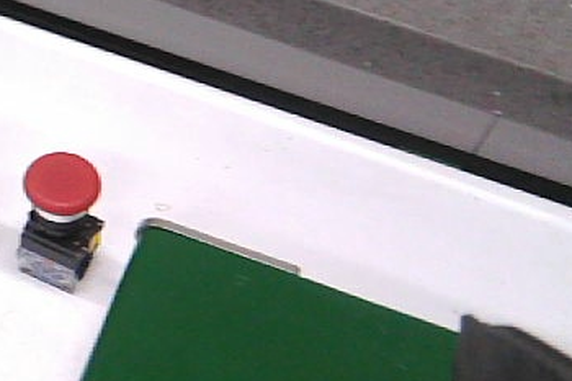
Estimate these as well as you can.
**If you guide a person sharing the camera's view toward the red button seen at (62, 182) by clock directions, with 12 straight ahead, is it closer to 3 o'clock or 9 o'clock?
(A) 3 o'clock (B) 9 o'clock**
(B)

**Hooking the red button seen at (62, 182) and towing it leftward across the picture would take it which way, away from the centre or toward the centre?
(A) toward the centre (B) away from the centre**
(B)

